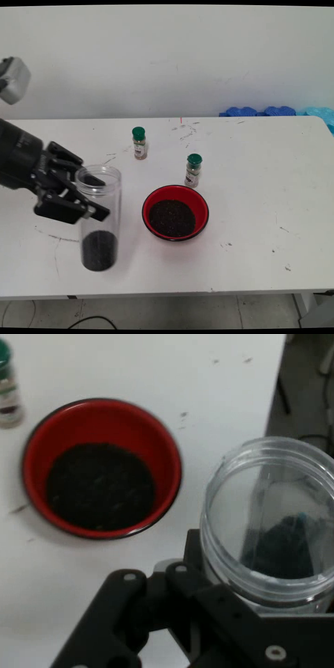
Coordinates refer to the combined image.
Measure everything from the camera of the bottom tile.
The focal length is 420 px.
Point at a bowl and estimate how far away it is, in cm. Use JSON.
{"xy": [102, 466], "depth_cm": 44.0}
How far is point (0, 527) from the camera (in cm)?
42.7
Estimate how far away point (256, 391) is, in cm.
56.2
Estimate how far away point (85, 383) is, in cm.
51.4
